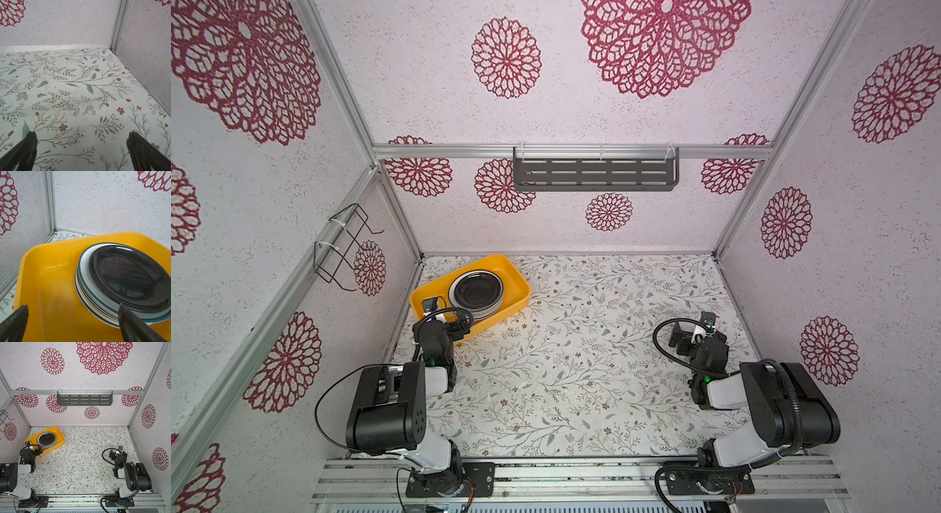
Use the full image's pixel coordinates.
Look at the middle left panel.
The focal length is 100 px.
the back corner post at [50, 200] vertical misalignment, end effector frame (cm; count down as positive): -10.2
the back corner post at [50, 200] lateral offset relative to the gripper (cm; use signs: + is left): 9.0
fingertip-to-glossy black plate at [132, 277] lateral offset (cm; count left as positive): -12.4
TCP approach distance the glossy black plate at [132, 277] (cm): 9.2
